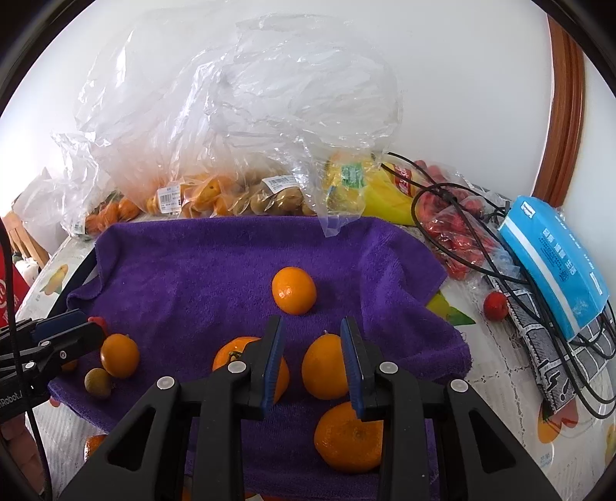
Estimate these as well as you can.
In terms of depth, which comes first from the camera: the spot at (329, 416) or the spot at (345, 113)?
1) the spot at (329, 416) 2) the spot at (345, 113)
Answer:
1)
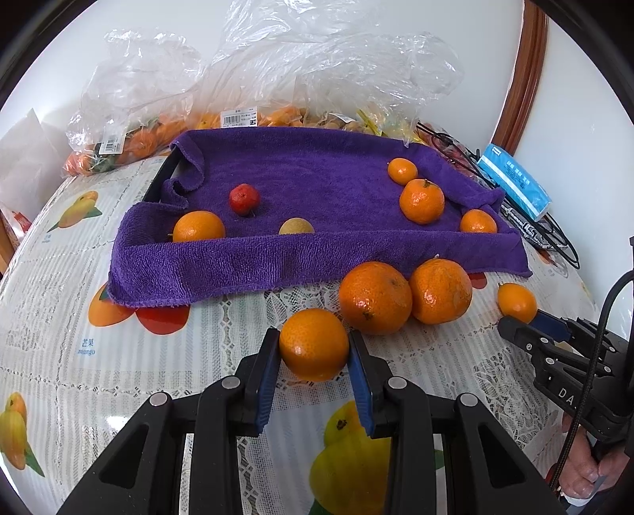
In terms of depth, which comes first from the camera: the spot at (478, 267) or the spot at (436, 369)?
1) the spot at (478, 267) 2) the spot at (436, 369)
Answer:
2)
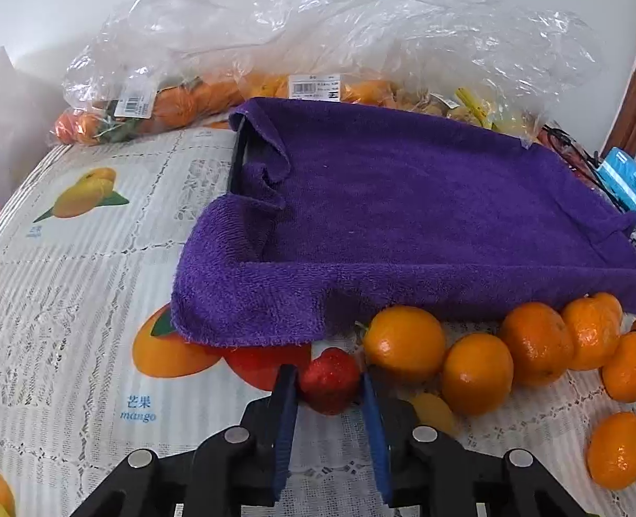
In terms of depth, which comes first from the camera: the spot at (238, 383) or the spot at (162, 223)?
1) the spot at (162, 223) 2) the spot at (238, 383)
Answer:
2)
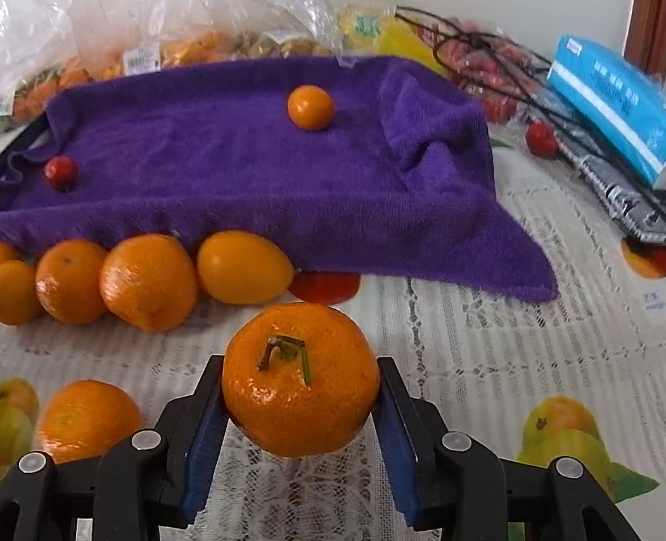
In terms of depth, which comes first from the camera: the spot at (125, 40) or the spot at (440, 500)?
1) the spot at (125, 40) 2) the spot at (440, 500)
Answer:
2)
